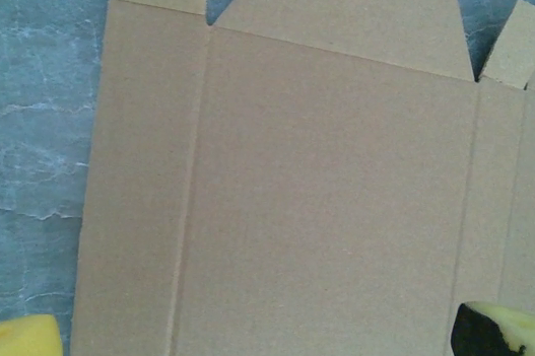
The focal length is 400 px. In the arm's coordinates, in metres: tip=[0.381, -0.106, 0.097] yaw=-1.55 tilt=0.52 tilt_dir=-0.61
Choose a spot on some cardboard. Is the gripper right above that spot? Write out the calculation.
Cardboard: at (310, 183)
Going straight down, the gripper lands at: (195, 250)
Gap right in the image ≈ 0.054 m
Gap up in the image ≈ 0.028 m
Image right, in the arm's axes = (cos(yaw), sin(yaw)) = (cos(-1.55), sin(-1.55)) = (0.021, -1.000)
Image up, in the arm's axes = (-sin(yaw), cos(yaw)) = (1.000, 0.021)
Move = gap right × image right + gap up × image up = 0.054 × (0.021, -1.000) + 0.028 × (1.000, 0.021) = (0.029, -0.053) m
Target = tip + move = (0.381, -0.106) + (0.029, -0.053) = (0.410, -0.159) m
Distance to move = √(0.029² + (-0.053)²) = 0.060 m
Lined up (within 0.02 m)? 0.060 ≥ 0.02, so no
